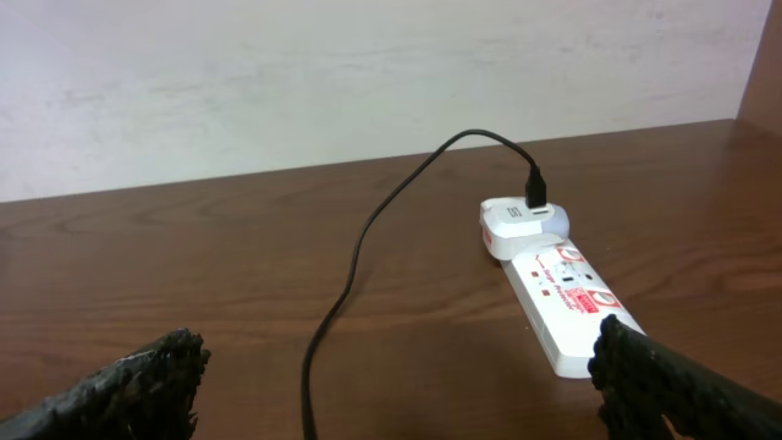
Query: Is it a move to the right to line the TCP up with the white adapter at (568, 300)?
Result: Yep
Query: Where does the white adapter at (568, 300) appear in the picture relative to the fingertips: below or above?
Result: Above
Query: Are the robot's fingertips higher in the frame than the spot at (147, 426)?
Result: Yep
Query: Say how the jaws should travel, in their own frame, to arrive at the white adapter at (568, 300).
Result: 13.4 centimeters to the right, 10.7 centimeters down, 17.2 centimeters forward
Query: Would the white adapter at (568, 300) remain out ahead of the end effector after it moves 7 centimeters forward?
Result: Yep
